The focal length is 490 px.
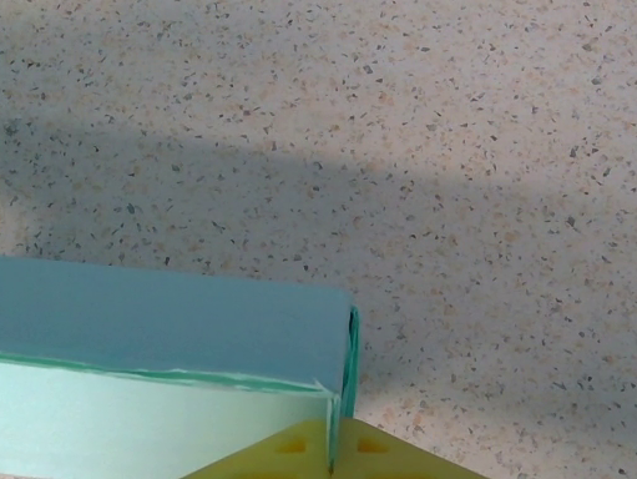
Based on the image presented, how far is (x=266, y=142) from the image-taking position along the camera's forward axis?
0.725ft

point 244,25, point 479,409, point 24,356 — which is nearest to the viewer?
point 24,356

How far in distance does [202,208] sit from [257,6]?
0.339 feet

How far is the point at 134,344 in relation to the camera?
85mm

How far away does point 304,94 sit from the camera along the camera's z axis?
226mm

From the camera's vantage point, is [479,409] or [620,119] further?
[620,119]

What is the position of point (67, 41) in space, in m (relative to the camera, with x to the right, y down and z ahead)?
(-0.121, -0.095, 0.240)

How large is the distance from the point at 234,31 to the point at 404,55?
81 millimetres

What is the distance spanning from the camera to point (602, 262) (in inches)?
7.86

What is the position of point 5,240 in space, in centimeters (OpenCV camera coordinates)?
(-13.8, 0.0, 21.6)

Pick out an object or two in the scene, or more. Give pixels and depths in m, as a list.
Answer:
- paper box (111,337): 0.087 m

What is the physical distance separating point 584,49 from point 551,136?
47 millimetres

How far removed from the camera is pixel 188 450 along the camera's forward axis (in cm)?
9.6

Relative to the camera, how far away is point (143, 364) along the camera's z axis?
8.1cm

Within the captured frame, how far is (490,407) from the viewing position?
0.187 metres

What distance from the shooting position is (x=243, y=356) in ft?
0.275

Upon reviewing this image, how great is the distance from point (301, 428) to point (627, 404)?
0.163 metres

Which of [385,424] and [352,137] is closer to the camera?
[385,424]
